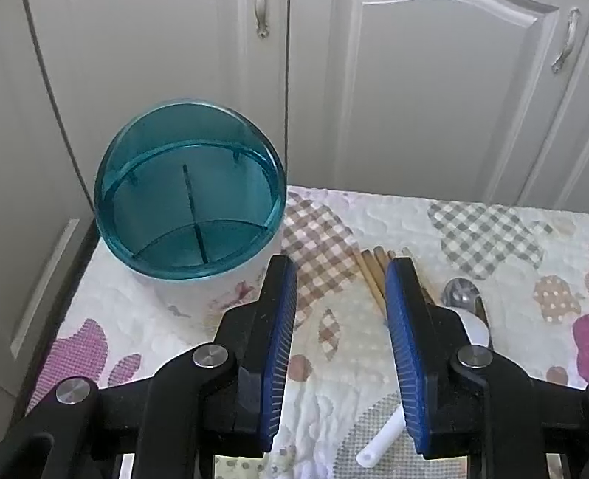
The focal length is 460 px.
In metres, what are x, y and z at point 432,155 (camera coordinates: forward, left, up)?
(0.740, -0.236, 0.140)

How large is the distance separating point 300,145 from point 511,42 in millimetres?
382

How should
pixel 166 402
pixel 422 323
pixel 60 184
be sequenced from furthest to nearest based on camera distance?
pixel 60 184 > pixel 422 323 > pixel 166 402

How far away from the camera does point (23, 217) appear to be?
72.9 centimetres

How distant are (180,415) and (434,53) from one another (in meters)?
0.63

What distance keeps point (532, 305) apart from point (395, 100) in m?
0.42

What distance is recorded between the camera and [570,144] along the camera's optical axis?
67.8 cm

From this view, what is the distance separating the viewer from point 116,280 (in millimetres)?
373

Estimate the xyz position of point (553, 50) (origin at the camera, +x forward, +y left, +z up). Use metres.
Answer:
(0.548, -0.381, 0.268)

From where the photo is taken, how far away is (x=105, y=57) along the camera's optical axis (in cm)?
66.2

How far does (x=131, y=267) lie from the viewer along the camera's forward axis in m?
0.24

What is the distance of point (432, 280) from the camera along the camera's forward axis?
0.38m

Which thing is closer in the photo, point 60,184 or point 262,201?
point 262,201

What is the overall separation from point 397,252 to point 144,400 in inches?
13.21

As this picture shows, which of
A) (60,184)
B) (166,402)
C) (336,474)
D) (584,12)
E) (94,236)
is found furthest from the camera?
(94,236)

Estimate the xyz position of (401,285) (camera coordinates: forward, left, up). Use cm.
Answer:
(10.8, -2.6, -1.1)

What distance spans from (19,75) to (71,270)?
0.44 m

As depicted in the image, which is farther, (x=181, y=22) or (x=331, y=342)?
(x=181, y=22)

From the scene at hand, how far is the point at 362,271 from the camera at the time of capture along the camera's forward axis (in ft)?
1.25

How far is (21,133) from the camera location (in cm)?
67.6

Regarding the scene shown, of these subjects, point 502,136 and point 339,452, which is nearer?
point 339,452

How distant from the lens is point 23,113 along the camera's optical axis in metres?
0.67

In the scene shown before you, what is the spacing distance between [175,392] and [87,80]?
770 mm
